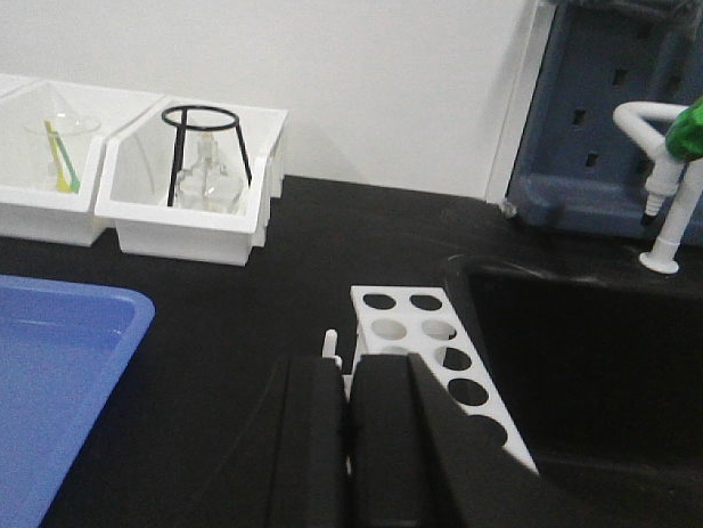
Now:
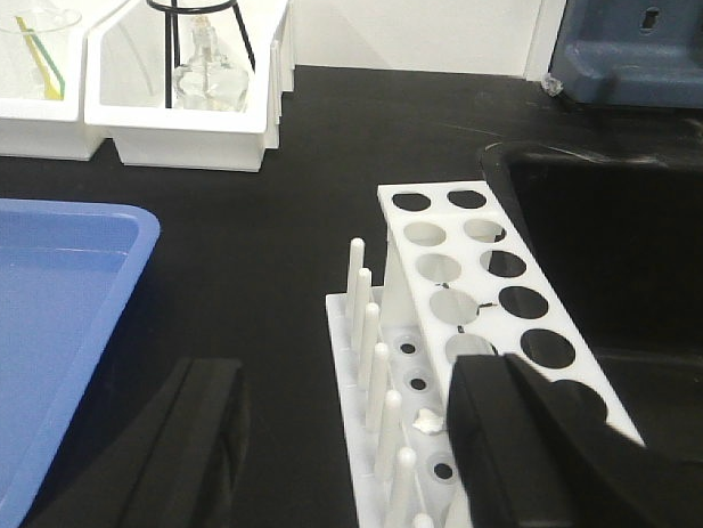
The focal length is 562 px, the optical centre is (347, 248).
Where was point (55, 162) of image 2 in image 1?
[59, 247]
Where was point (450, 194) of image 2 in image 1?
[412, 297]
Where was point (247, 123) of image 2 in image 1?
[239, 224]
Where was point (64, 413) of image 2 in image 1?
[59, 472]
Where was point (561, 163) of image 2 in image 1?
[513, 277]
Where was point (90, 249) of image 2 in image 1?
[87, 327]
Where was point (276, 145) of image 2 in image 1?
[262, 244]
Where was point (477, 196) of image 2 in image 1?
[435, 300]
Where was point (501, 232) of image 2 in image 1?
[453, 332]
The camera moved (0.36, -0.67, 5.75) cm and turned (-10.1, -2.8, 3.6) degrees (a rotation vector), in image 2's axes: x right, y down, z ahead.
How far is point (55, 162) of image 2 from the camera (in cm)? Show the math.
Same point in image 1: (59, 247)
Lens distortion: small
Corrected for the turn = (59, 247) rotated by (10.1, 2.8, -3.6) degrees = (87, 165)
Disparity in x = 87 - 55 = 32 px
Pixels from centre = 87 - 347 = -260 px
Depth = (focal length * move right - pixels from centre * move ahead) / disparity = (562 * 0.36 - (-260) * 5.75) / 32 = (202.32 - (-1495)) / 32 = 1697.32 / 32 = 53.0 cm
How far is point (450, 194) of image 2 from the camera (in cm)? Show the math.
Same point in image 1: (412, 297)
Lens distortion: small
Corrected for the turn = (412, 297) rotated by (10.1, 2.8, -3.6) degrees = (440, 193)
Disparity in x = 440 - 450 = -10 px
Pixels from centre = 440 - 347 = 93 px
Depth = (focal length * move right - pixels from centre * move ahead) / disparity = (562 * 0.36 - 93 * 5.75) / (-10) = (202.32 - 534.75) / (-10) = -332.43 / (-10) = 33.2 cm
